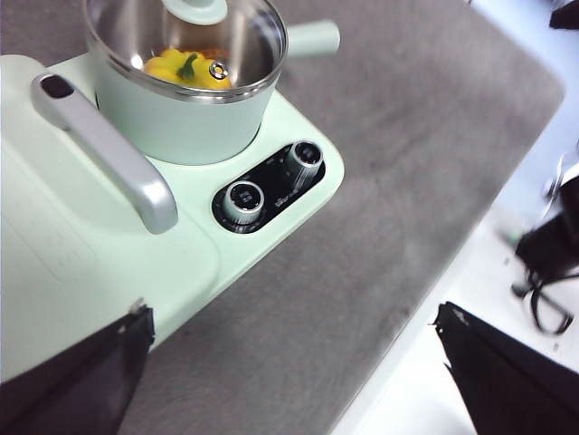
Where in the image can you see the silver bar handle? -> (109, 149)
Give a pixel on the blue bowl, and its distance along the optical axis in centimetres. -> Not in the image
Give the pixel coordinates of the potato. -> Potato not visible
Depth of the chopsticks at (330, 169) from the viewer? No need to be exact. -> Not visible
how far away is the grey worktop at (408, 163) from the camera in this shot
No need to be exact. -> About 54 centimetres
